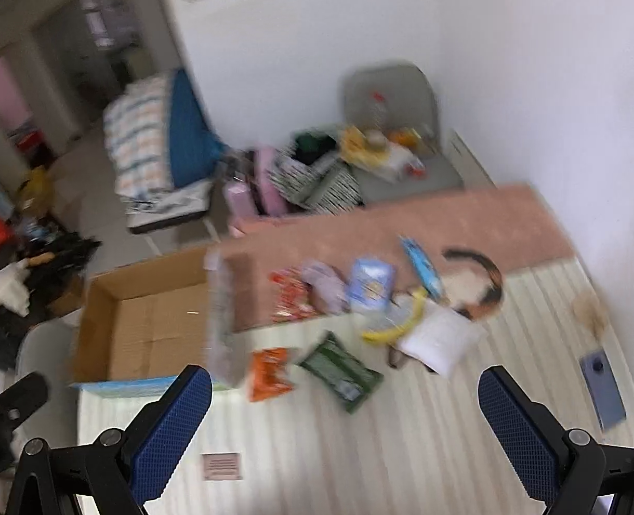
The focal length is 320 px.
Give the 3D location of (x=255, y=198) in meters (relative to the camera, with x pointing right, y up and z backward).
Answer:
(-0.232, 0.220, -1.178)

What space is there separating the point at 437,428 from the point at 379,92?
1.122 metres

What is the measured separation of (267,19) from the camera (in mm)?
876

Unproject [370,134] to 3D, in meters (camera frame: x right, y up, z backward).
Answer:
(0.194, 0.470, -1.146)

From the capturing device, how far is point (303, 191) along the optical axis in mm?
1179

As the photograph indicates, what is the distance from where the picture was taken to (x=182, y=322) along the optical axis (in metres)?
0.577

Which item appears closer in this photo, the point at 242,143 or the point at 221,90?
the point at 221,90

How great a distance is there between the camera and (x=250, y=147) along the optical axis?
1317 millimetres

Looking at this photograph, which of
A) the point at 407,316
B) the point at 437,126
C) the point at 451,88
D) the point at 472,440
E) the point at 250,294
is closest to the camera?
the point at 472,440

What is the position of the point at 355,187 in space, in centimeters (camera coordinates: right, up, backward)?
(14.1, 26.2, -117.1)

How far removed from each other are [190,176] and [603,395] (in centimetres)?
139.6

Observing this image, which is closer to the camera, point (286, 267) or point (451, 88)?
point (286, 267)

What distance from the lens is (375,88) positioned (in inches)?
42.57

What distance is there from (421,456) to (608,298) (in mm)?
474

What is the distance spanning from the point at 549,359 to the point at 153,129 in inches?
56.30

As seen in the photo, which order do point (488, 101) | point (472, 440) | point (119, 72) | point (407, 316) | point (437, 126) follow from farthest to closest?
1. point (119, 72)
2. point (437, 126)
3. point (488, 101)
4. point (407, 316)
5. point (472, 440)

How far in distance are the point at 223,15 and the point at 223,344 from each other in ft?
3.438

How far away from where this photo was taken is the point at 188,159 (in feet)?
3.754

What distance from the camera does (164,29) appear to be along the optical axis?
8.356ft

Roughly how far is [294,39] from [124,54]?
11.236 ft

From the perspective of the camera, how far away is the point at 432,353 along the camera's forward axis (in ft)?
1.546

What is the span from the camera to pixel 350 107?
1.161 meters
